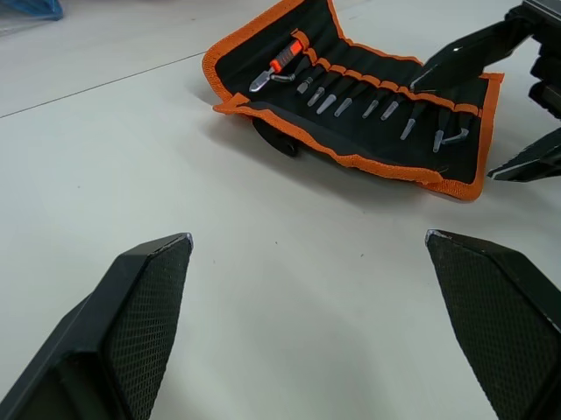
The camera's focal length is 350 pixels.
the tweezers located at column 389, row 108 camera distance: 254 millimeters.
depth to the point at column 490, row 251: 76 millimeters.
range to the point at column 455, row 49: 196 millimeters.
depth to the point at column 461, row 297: 84 millimeters.
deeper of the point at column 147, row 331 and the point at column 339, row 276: The point at column 339, row 276.
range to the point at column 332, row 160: 216 millimeters.
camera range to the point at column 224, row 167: 203 millimeters.
